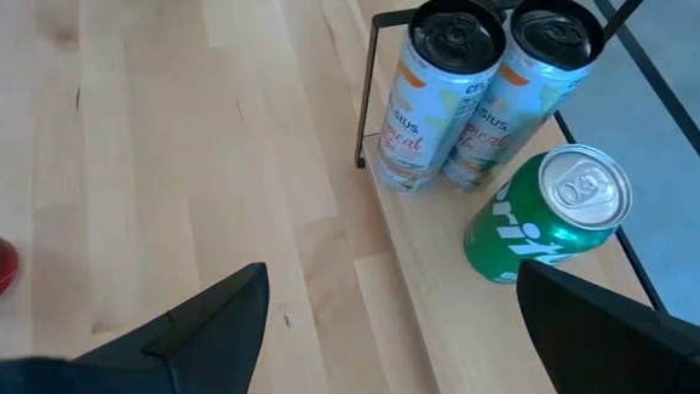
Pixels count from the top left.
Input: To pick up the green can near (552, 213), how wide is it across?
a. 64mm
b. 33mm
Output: a
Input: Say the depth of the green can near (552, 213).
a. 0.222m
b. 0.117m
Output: a
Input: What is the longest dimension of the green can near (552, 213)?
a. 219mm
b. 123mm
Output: b
